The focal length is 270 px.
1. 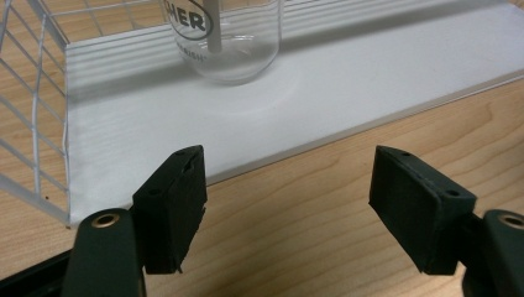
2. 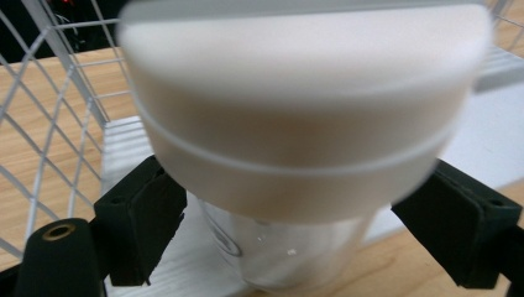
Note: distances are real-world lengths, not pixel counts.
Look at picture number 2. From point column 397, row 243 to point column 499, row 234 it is 4.0 inches.
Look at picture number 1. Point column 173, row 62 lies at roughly 7.7 inches from the camera.
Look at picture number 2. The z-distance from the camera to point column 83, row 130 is 6.7 inches.
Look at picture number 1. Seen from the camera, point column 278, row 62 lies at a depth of 7.8 inches.
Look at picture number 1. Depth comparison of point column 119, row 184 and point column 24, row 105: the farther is point column 24, row 105.
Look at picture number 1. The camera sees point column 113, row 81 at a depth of 7.3 inches.
